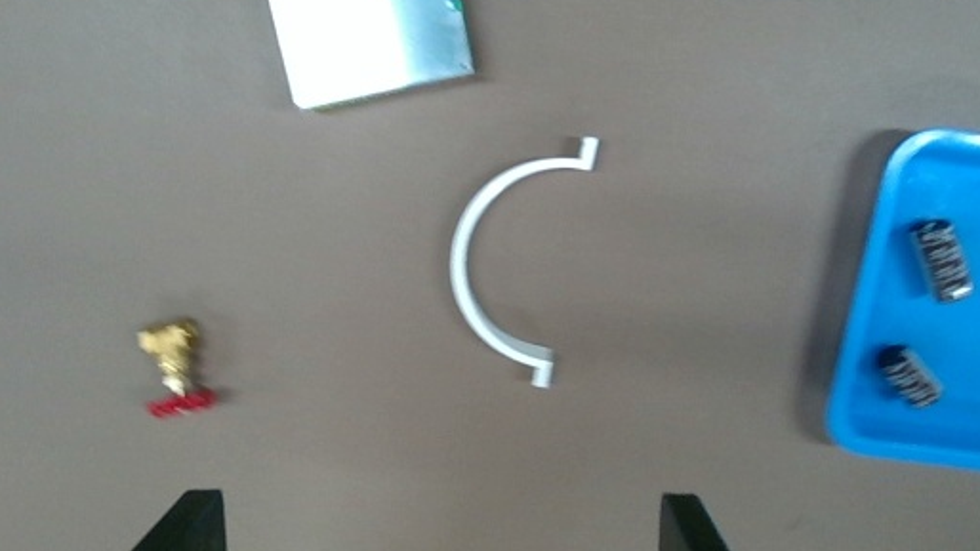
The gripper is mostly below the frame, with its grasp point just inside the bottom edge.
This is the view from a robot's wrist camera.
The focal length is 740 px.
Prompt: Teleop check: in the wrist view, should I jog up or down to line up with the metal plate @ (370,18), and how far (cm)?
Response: up: 19.7 centimeters

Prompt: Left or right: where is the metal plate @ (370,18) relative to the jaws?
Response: left

